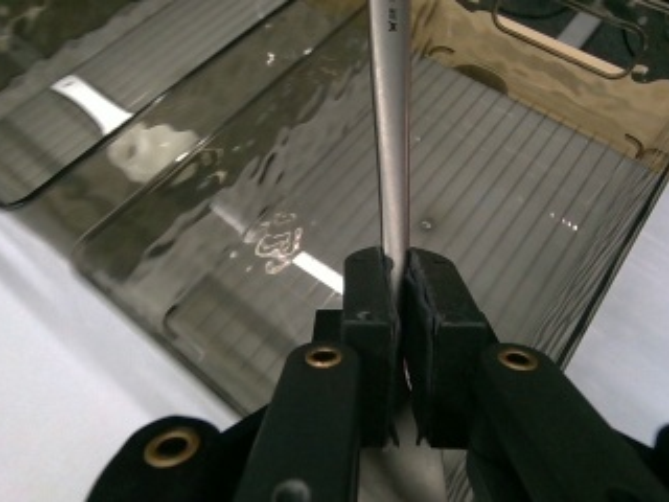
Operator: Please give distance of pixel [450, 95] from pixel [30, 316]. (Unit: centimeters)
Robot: 27 cm
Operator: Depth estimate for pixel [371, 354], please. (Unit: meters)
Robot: 0.07 m
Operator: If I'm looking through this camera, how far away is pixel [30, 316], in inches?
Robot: 9 in
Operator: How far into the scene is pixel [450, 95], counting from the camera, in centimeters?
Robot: 29 cm
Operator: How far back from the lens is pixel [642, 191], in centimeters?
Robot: 19 cm
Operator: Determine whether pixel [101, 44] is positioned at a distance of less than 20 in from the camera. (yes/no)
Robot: yes
